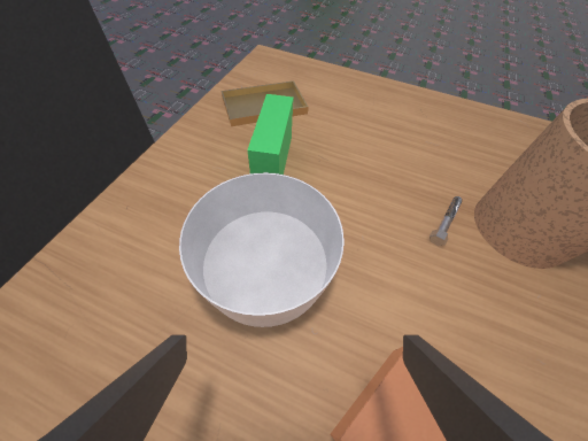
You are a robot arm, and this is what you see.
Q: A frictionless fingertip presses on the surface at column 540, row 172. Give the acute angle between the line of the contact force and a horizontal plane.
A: 1 degree
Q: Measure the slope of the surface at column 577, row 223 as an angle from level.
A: 89 degrees
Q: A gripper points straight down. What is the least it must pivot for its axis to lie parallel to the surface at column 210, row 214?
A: 6 degrees
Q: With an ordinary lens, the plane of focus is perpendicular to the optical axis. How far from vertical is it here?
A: 56 degrees
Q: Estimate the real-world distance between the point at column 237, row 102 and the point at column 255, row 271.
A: 0.222 meters
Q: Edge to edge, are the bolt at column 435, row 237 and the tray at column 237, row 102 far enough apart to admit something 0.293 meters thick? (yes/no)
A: no
